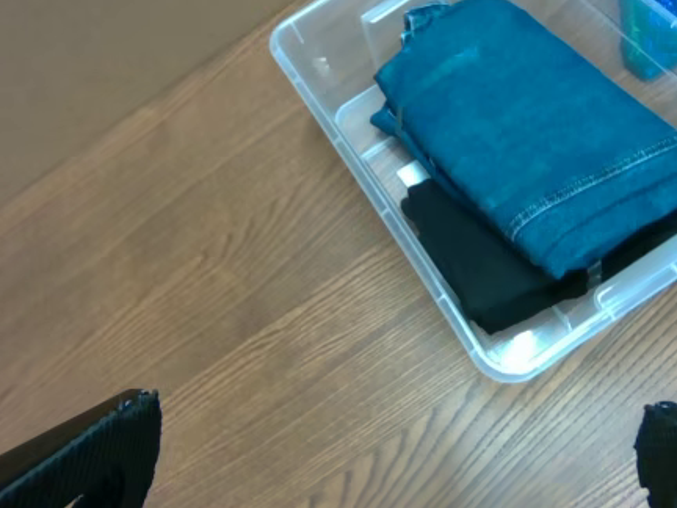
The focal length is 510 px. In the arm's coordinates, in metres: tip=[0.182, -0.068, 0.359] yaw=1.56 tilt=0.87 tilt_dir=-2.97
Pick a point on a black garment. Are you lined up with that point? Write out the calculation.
Black garment: pixel (503, 287)
Spot straight below the gripper: (492, 446)
Error right in the image: about 0.020 m
Error up in the image: about 0.117 m
Image right, in the arm's axes = (cos(yaw), sin(yaw)) = (cos(1.56), sin(1.56)) = (0.011, 1.000)
Image up, in the arm's axes = (-sin(yaw), cos(yaw)) = (-1.000, 0.011)
Move = error right * image right + error up * image up = 0.020 * (0.011, 1.000) + 0.117 * (-1.000, 0.011) = (-0.117, 0.021) m
Target = tip + move = (0.182, -0.068) + (-0.117, 0.021) = (0.065, -0.047) m
Length of the move = sqrt((-0.117)^2 + 0.021^2) = 0.119 m
Lined up (within 0.02 m)? 0.119 >= 0.02, so no
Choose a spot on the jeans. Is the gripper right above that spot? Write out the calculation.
Jeans: pixel (574, 168)
Spot straight below the gripper: (492, 446)
Error right in the image: about 0.081 m
Error up in the image: about 0.201 m
Image right, in the arm's axes = (cos(yaw), sin(yaw)) = (cos(1.56), sin(1.56)) = (0.011, 1.000)
Image up, in the arm's axes = (-sin(yaw), cos(yaw)) = (-1.000, 0.011)
Move = error right * image right + error up * image up = 0.081 * (0.011, 1.000) + 0.201 * (-1.000, 0.011) = (-0.200, 0.083) m
Target = tip + move = (0.182, -0.068) + (-0.200, 0.083) = (-0.018, 0.015) m
Length of the move = sqrt((-0.200)^2 + 0.083^2) = 0.217 m
Lined up (within 0.02 m)? 0.217 >= 0.02, so no
